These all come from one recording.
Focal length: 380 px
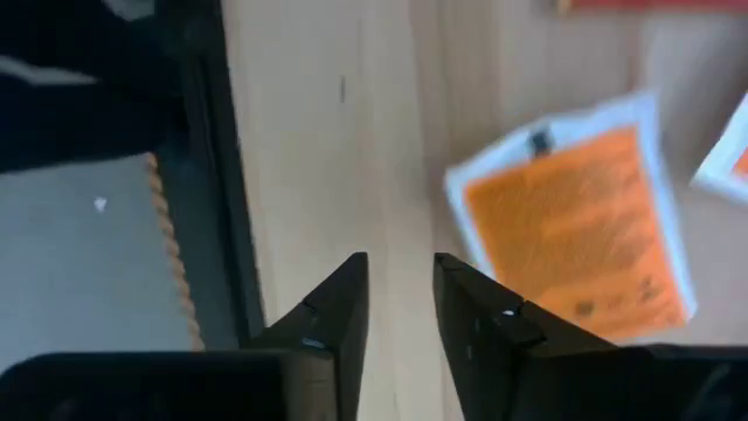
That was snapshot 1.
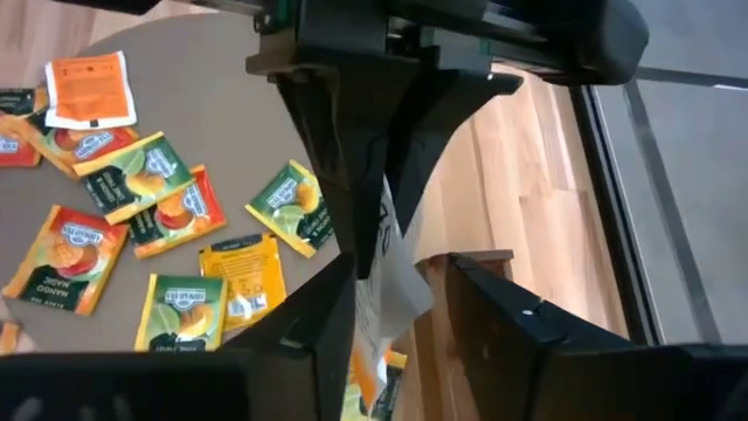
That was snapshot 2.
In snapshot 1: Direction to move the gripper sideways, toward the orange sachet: right.
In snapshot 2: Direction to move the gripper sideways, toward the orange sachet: left.
